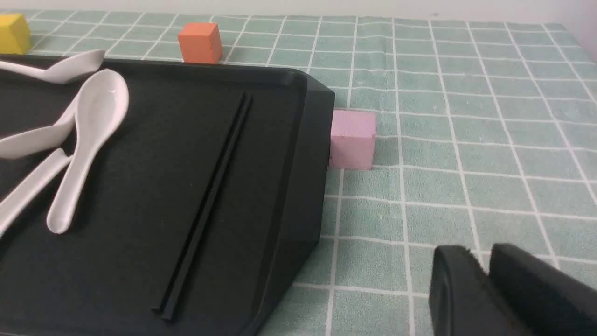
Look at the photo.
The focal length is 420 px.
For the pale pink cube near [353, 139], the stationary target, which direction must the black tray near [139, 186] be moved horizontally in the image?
Right.
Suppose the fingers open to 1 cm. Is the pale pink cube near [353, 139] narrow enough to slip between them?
No.
